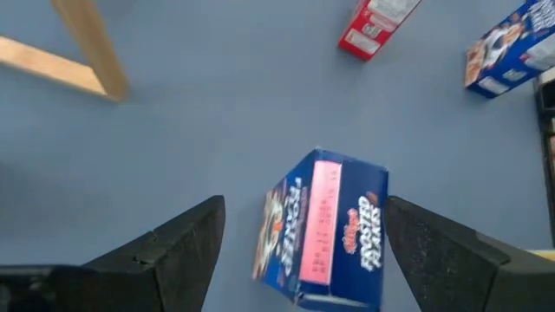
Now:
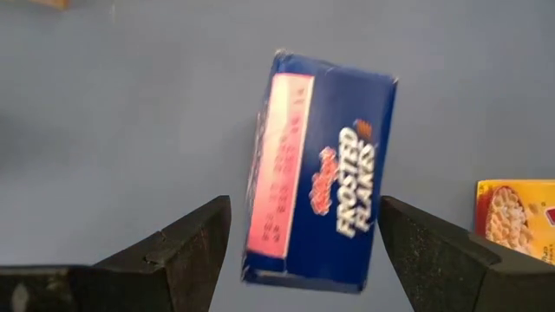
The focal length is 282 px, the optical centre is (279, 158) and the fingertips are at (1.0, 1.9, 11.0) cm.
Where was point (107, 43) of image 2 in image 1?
[149, 129]
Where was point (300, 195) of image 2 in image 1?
[336, 240]
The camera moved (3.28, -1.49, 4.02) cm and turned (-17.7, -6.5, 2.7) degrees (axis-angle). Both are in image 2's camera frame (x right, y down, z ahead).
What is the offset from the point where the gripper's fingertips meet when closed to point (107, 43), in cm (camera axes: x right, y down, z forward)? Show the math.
Match in image 1: (149, 129)
Lens distortion: small
With the camera's turn undone = (149, 129) rotated by (17.7, 6.5, -2.7) degrees = (174, 44)
Disparity in x = 174 - 107 = 67 px
Pixels from centre = 174 - 279 = -105 px
Depth = (focal length · move right - pixels from centre · move ahead) / disparity = (282 · 3.28 - (-105) · 4.02) / 67 = (924.96 - (-422.1)) / 67 = 1347.06 / 67 = 20.1 cm
Right of the camera ≈ -12.5 cm
Down from the camera ≈ -8.3 cm
Offset = (right, down, depth) - fingertips = (-12.5, -8.3, 20.1) - (1.0, 1.9, 11.0) = (-13.5, -10.2, 9.1) cm
Between the fingers? no
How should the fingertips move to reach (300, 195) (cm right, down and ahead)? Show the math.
Match in image 1: (336, 240)
Lens distortion: small
With the camera's turn undone = (336, 240) rotated by (17.7, 6.5, -2.7) degrees = (369, 148)
Disparity in x = 369 - 300 = 69 px
Pixels from centre = 369 - 279 = 90 px
Depth = (focal length · move right - pixels from centre · move ahead) / disparity = (282 · 3.28 - 90 · 4.02) / 69 = (924.96 - 361.8) / 69 = 563.16 / 69 = 8.2 cm
Right of the camera = (x - centre x) · depth / focal length = (300 - 279) · 8.2 / 282 = 0.6 cm
Down from the camera = (y - centre y) · depth / focal length = (195 - 158) · 8.2 / 282 = 1.1 cm
Offset = (right, down, depth) - fingertips = (0.6, 1.1, 8.2) - (1.0, 1.9, 11.0) = (-0.4, -0.8, -2.8) cm
Between the fingers? maybe
